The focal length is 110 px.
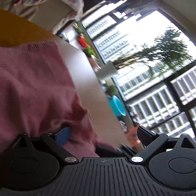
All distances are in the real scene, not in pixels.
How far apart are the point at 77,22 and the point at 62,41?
3701mm

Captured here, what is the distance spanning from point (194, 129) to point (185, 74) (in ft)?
3.490

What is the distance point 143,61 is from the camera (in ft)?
6.312

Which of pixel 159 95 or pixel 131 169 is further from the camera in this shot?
pixel 159 95

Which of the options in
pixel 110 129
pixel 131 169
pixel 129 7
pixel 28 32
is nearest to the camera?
pixel 131 169

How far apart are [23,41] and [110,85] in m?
2.015

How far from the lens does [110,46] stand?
8.556ft

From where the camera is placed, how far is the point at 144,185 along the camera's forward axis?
3.7cm

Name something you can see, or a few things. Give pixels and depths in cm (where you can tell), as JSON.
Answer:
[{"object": "turquoise bowl", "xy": [116, 105], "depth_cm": 181.0}, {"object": "potted plant", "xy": [156, 51], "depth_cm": 177.5}, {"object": "garment", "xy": [28, 84]}]

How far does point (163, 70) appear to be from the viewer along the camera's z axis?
1811 mm

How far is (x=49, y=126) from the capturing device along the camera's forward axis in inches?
5.27

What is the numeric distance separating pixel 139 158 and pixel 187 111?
220.3cm

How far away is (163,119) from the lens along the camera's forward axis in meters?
1.830

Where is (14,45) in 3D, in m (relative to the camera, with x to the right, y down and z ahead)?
(-0.161, -0.100, 0.155)

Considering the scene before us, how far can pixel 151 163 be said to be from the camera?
0.171ft

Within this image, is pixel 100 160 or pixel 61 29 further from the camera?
pixel 61 29

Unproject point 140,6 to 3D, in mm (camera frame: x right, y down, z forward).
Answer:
(785, -1774, 1522)

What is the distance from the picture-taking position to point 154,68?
1894 millimetres
